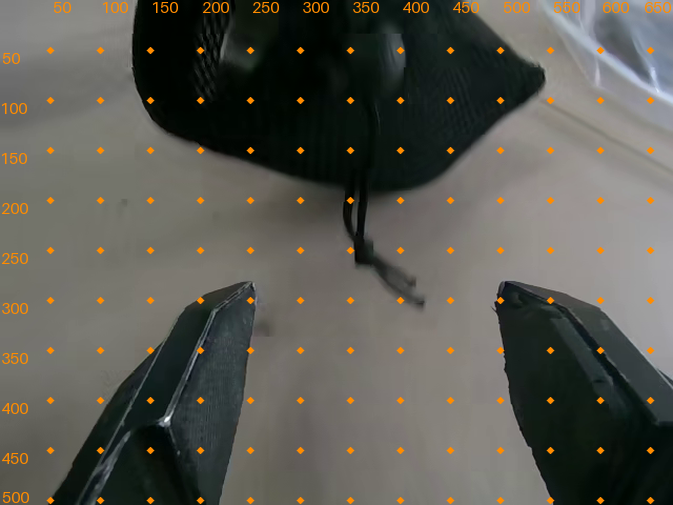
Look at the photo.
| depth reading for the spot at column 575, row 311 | 3 in |
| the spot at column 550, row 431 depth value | 3 in |
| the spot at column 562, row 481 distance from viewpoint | 3 in |
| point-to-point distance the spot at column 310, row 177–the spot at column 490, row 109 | 3 in |
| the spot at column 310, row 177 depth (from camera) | 5 in |
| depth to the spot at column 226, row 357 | 3 in |
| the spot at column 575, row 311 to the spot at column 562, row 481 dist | 1 in |
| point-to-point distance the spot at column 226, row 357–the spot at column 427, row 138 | 4 in |
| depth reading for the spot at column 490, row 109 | 6 in |
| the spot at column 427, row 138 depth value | 6 in |
